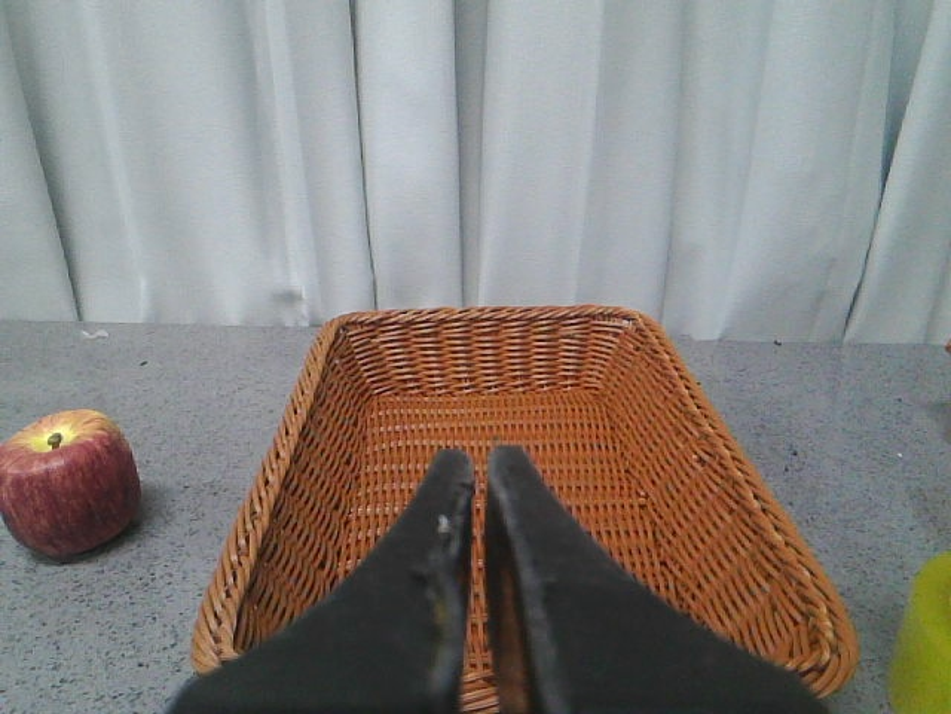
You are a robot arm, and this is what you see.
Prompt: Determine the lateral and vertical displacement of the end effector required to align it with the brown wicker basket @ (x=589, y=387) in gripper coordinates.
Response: right: 89 millimetres, down: 160 millimetres

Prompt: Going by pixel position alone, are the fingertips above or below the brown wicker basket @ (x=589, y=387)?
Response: below

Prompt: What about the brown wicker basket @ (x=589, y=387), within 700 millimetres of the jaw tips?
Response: yes

